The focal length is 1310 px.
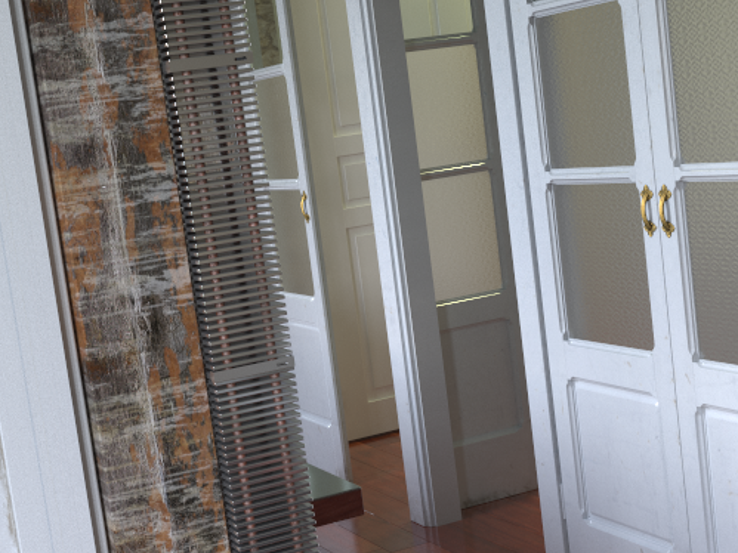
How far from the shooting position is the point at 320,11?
18.0ft

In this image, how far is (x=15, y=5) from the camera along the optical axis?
1577mm

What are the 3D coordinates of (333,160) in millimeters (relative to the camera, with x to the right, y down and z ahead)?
(-153, -489, 5538)

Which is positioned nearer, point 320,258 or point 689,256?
point 689,256

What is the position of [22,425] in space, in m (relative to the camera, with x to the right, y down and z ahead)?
(-0.43, 0.18, 1.59)

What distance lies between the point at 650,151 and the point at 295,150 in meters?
2.05

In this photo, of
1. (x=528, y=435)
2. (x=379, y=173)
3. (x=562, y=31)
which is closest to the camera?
(x=562, y=31)

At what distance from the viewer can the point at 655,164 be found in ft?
10.1

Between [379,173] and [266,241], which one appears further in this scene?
[379,173]

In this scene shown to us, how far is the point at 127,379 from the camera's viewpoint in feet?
5.38

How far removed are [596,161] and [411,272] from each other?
1131 millimetres

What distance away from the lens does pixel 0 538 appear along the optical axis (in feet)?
5.25

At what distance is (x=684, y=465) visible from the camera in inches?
125

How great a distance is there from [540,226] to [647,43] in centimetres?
66

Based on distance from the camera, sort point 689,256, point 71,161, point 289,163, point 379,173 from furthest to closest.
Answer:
point 289,163 → point 379,173 → point 689,256 → point 71,161

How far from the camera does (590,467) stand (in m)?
3.53

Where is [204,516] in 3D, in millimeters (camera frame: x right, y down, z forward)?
(-215, 315, 1698)

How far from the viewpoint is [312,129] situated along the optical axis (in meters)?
5.49

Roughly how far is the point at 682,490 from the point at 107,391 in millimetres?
1931

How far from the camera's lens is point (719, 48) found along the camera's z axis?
2.86 meters

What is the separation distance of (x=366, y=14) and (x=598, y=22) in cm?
117

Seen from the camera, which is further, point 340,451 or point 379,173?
point 340,451

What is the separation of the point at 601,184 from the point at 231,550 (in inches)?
72.4
